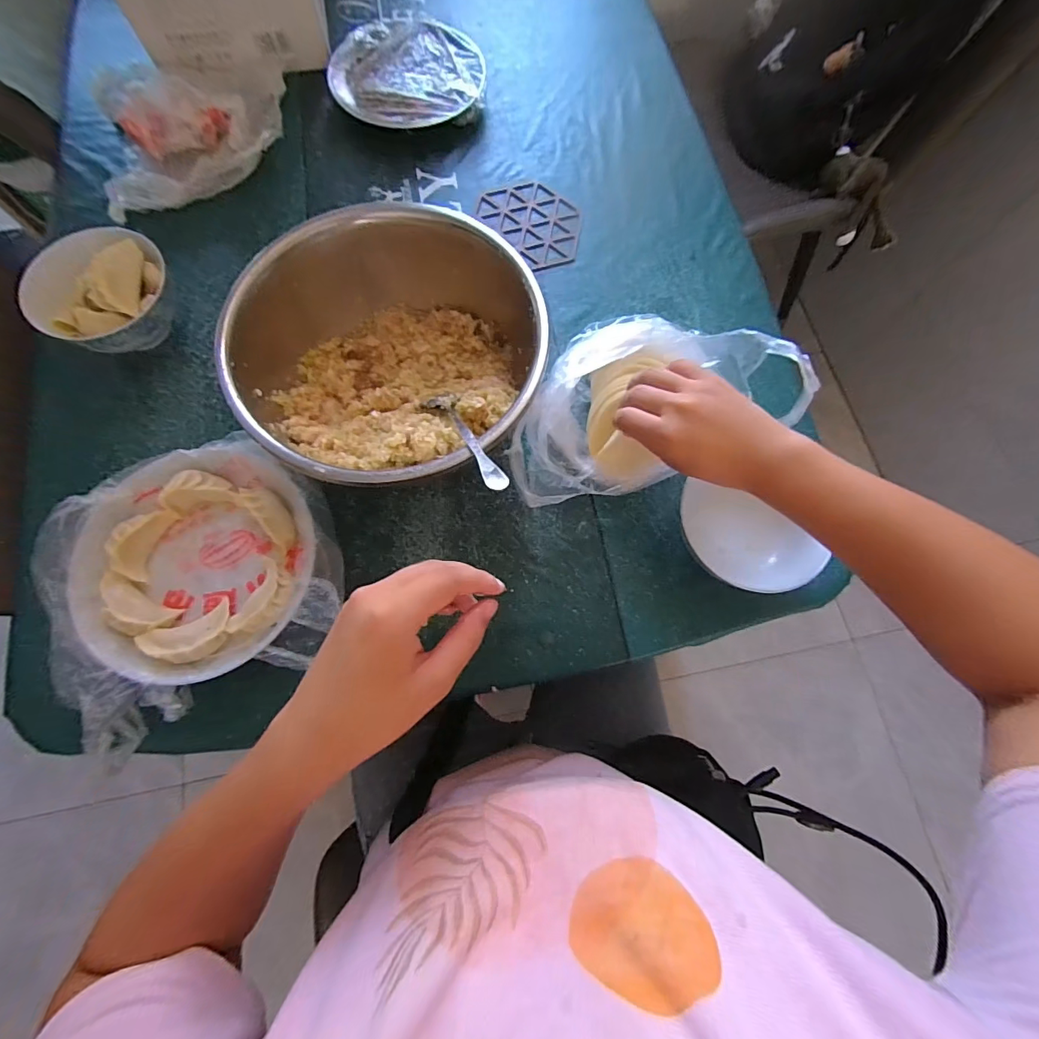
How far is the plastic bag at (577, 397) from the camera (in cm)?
40.6
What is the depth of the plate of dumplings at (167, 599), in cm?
38.6
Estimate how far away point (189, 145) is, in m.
0.509
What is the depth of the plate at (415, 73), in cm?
58.0
